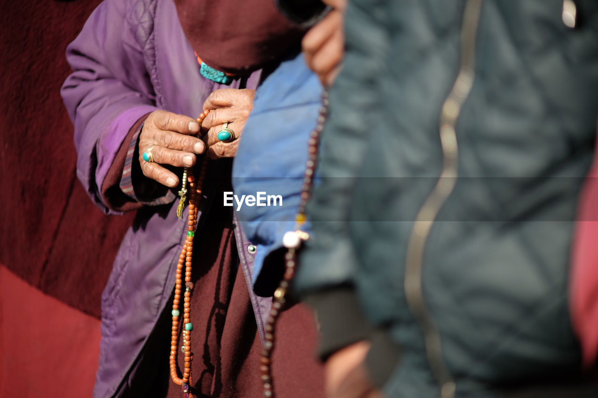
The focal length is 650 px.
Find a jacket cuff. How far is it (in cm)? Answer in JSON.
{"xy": [131, 178], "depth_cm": 88.5}
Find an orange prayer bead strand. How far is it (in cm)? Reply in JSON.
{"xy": [188, 282], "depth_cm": 86.8}
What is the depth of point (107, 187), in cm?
91.3
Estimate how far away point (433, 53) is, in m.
0.494
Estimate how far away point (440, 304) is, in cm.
48.6
